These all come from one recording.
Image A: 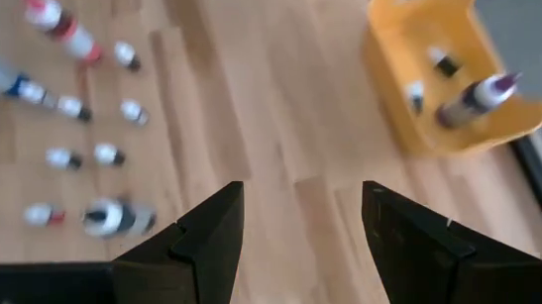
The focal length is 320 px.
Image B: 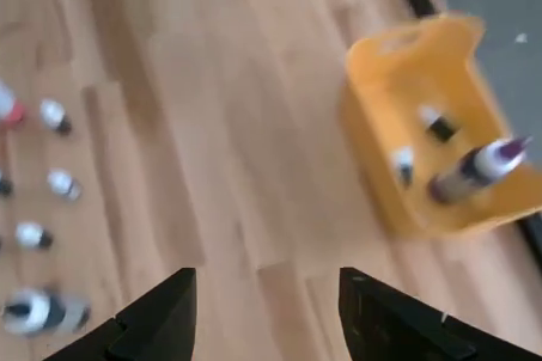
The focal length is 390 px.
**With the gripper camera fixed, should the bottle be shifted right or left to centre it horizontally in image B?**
left

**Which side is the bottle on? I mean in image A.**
right

